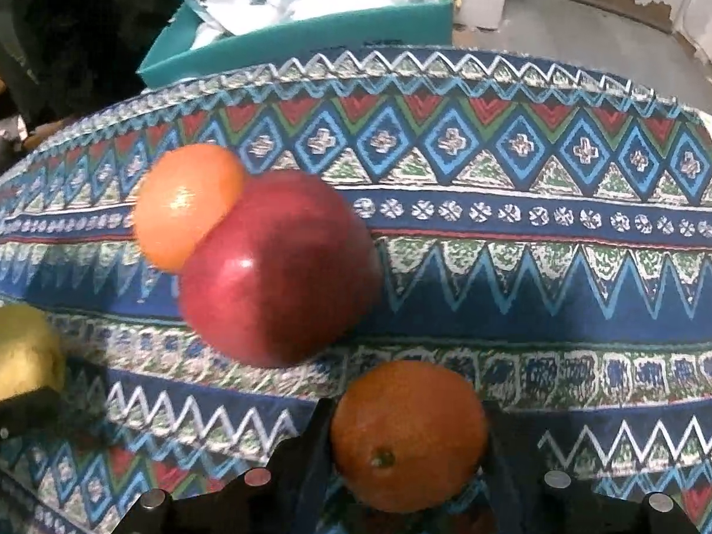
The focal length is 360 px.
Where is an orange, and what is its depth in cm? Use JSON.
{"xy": [408, 425], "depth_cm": 8.6}
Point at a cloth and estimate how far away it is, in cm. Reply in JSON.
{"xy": [571, 234], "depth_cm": 15.8}
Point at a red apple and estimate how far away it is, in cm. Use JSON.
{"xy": [287, 271], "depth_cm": 9.8}
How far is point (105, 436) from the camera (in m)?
0.141
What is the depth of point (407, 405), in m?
0.089
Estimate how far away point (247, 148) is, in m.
0.178
